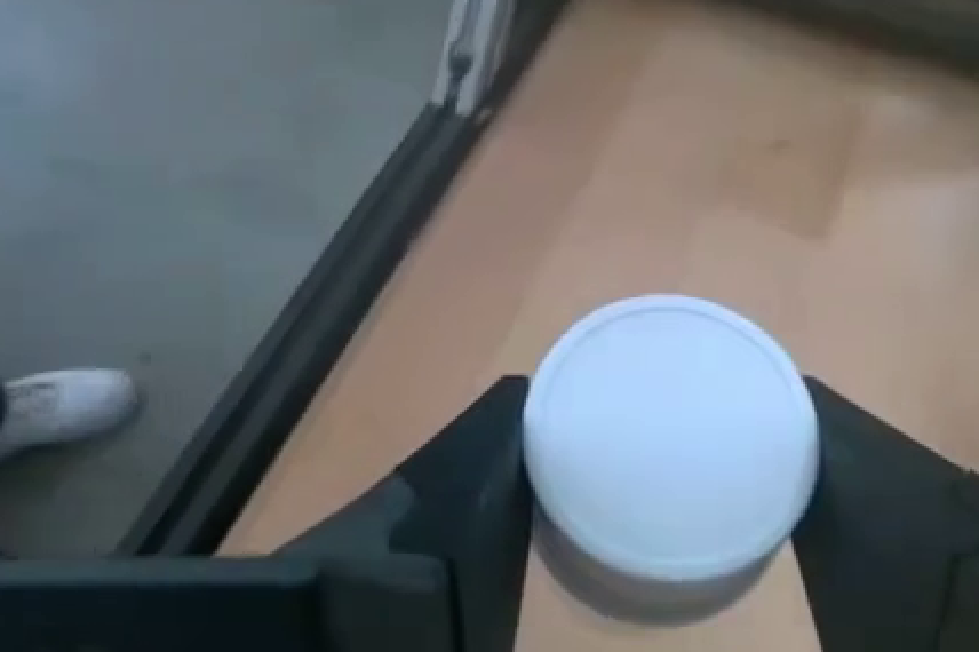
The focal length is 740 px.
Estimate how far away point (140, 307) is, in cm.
113.3
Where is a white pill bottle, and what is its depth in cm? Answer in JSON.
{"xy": [669, 438], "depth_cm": 8.2}
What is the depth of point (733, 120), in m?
0.292
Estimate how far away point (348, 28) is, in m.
1.384
